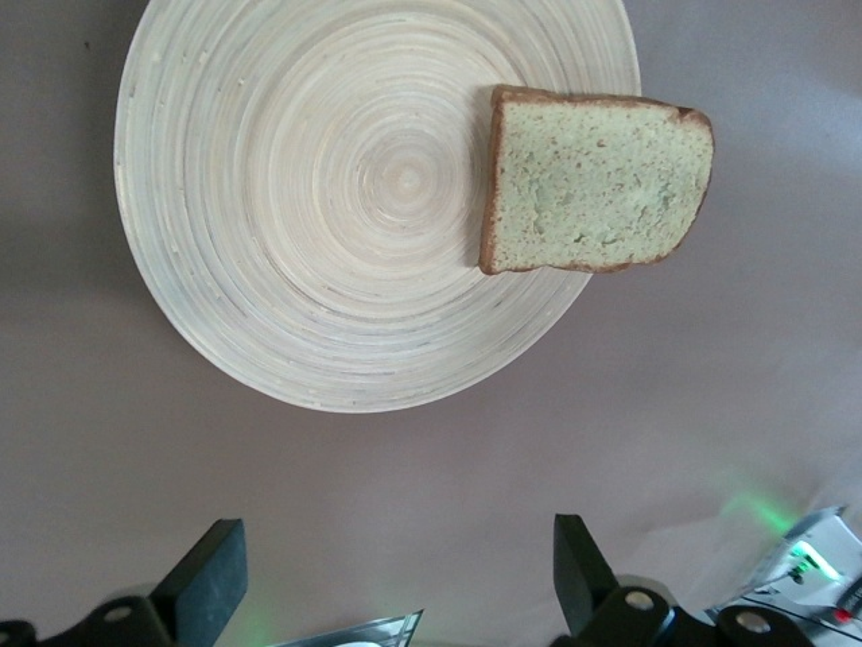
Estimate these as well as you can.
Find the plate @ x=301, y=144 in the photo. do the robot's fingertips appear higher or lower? Lower.
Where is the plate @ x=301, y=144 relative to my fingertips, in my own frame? 6.2 cm to the left, 15.1 cm up and 13.0 cm forward.
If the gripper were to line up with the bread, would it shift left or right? Right.
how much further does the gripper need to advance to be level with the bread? Approx. 17.5 cm.
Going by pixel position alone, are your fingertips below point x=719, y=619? No.
